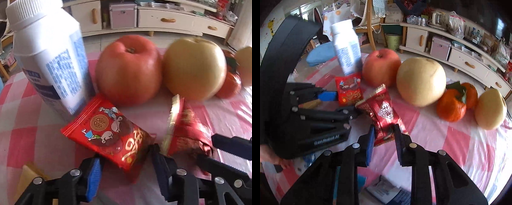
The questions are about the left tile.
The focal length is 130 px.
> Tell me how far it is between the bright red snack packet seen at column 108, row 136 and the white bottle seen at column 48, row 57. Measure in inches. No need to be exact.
roughly 3 in
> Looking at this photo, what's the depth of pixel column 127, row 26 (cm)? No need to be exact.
roughly 99 cm
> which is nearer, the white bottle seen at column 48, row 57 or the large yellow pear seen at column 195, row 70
the white bottle
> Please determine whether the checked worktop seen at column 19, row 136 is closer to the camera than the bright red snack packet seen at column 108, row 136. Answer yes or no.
no
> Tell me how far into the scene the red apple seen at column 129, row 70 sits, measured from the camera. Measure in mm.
roughly 112 mm
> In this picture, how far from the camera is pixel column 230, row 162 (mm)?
roughly 107 mm
